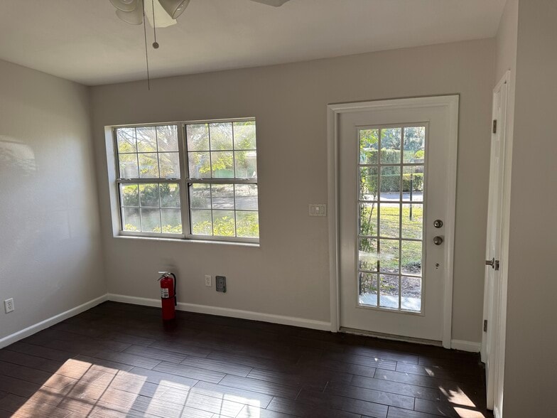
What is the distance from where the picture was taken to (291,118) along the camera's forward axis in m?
3.27

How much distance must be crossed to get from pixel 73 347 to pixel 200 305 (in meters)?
1.18

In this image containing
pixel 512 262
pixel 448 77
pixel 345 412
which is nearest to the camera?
pixel 512 262

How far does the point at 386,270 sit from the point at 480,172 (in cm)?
108

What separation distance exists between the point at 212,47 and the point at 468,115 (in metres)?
1.99

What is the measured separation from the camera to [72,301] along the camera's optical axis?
386cm

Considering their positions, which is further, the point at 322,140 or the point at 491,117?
the point at 322,140

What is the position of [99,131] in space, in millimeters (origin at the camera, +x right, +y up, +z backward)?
(-1971, 847, -4047)

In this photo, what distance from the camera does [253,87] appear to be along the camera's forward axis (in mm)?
3365

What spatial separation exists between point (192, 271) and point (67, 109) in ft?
6.85

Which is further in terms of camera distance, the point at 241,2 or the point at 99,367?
the point at 99,367

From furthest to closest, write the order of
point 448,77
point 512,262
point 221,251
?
1. point 221,251
2. point 448,77
3. point 512,262

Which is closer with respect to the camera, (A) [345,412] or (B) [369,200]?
(A) [345,412]

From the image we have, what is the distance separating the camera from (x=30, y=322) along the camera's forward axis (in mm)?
3418

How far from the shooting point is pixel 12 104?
3219 mm

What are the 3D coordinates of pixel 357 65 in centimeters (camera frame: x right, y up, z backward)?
(64, 118, -301)

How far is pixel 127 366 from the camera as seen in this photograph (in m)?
2.86

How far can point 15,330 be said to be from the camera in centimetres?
329

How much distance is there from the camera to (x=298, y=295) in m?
3.45

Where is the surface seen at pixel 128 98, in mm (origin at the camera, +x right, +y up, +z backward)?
(-1576, 1159, -3863)

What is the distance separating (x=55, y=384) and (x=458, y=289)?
311 cm

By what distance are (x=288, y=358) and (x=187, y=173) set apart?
2061mm

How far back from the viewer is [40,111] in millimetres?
3479
